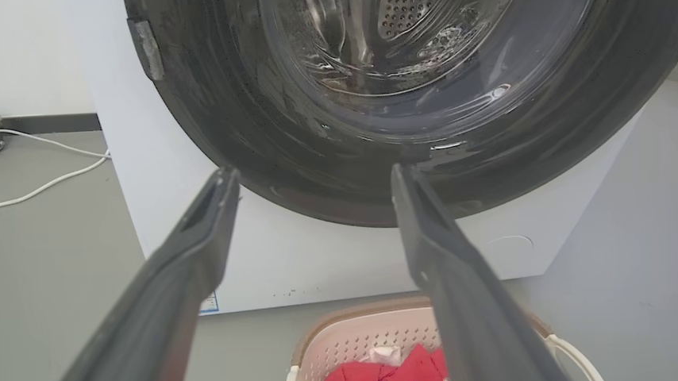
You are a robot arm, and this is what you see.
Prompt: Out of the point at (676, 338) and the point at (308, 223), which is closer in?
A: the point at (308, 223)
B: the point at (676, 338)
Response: A: the point at (308, 223)

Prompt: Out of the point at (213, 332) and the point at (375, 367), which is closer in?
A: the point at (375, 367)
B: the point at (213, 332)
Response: A: the point at (375, 367)

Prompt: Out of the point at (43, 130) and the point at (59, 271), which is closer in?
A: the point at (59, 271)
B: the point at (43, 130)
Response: A: the point at (59, 271)

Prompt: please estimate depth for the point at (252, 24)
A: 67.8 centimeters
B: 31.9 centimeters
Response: B: 31.9 centimeters

